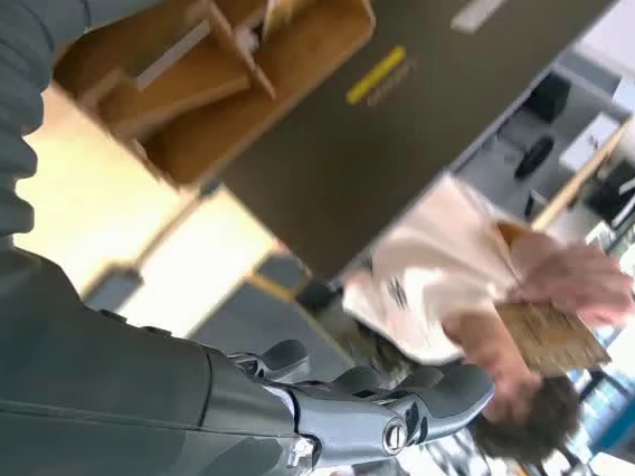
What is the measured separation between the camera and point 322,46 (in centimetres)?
36.5

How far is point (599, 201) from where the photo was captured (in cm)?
298.8

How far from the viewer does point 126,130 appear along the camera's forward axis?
1.079ft

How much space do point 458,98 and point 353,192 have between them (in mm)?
119

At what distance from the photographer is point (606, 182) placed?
3.016 m

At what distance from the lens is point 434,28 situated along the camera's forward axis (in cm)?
45.5

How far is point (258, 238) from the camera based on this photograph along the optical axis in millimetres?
778

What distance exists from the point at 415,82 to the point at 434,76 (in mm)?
17

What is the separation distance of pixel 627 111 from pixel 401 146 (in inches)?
115.88

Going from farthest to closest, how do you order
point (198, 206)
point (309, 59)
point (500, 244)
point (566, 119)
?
1. point (566, 119)
2. point (500, 244)
3. point (198, 206)
4. point (309, 59)

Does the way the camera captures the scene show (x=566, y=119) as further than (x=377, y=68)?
Yes

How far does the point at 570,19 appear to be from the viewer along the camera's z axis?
1.271 ft

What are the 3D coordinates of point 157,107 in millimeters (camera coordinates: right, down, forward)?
(-103, -85, 326)

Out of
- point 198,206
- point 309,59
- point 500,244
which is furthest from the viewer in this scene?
point 500,244

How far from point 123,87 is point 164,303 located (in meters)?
0.460

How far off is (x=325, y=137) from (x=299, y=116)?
4.7 cm

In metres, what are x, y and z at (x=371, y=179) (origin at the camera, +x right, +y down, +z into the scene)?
(0.046, -0.048, 0.395)

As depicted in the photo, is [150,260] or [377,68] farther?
[150,260]

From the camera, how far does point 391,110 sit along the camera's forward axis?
426mm

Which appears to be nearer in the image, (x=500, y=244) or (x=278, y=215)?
(x=278, y=215)

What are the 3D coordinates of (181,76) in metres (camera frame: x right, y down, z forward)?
(-0.090, -0.109, 0.337)

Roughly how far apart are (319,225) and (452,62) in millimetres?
189

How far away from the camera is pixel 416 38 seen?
0.459 metres
